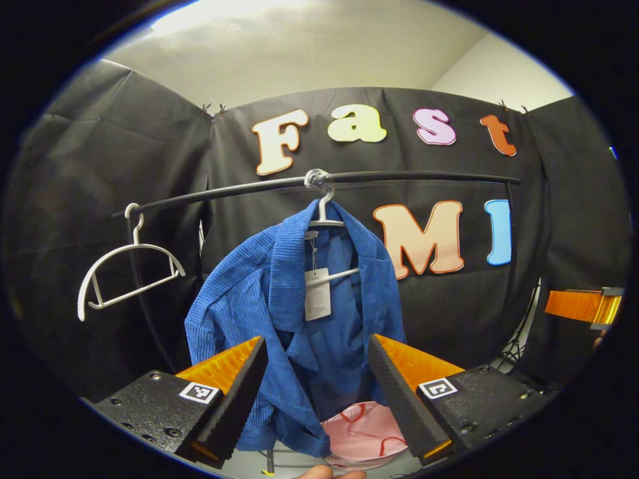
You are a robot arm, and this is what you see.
Operator: Depth estimate for the black rail near (395, 177), please. (in inches)
Robot: 12.6 inches
Operator: what is distance of pixel (237, 372) to the camera
(in inches)
Robot: 3.5 inches
Operator: Is it more than 40 inches from the camera to pixel (170, 234)?
Robot: Nope
Operator: Find a blue corduroy jacket. Give the pixel, then the depth in inches.
Robot: (295, 313), 9.2 inches
